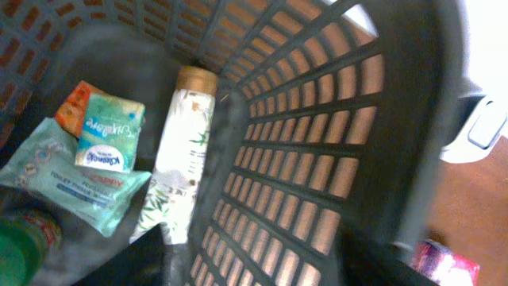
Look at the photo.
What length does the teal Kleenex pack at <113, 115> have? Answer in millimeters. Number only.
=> 71
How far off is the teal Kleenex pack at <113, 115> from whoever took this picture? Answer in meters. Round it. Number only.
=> 0.25
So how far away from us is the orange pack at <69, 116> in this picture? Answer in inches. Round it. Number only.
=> 10
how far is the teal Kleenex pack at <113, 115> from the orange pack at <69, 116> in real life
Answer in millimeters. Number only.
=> 54
